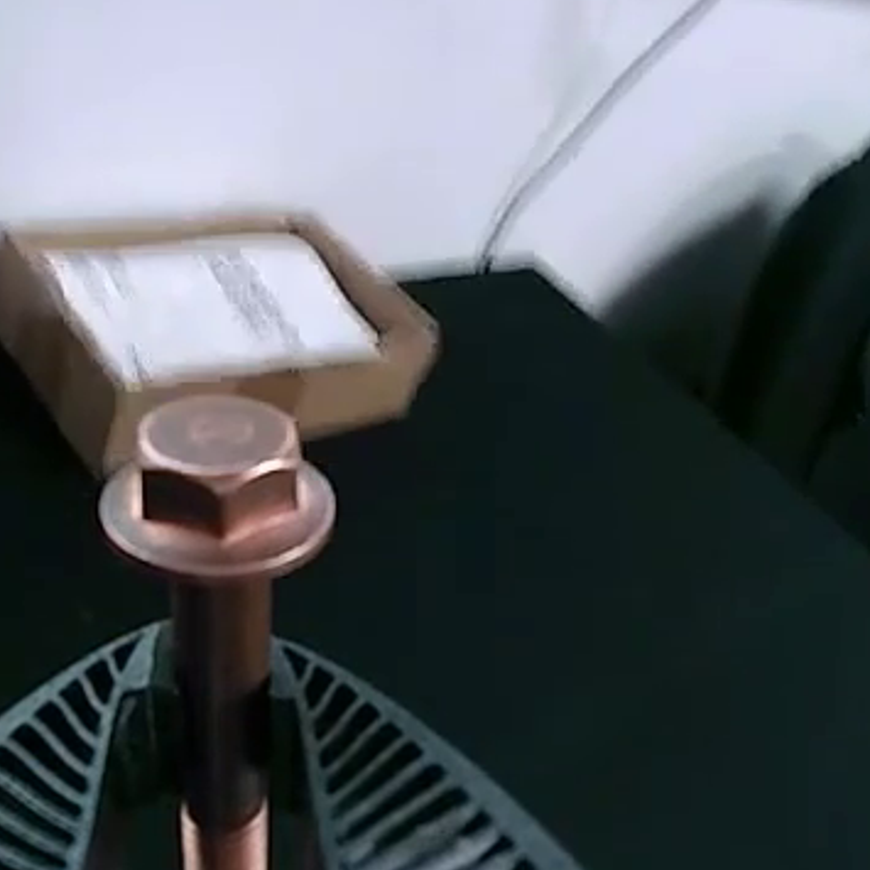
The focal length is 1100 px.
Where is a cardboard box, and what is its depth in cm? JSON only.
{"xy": [329, 400], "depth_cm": 54.0}
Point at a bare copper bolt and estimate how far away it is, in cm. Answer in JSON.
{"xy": [221, 506], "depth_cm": 10.1}
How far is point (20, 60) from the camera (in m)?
0.452
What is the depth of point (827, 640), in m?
0.547
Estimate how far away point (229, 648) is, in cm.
11.0
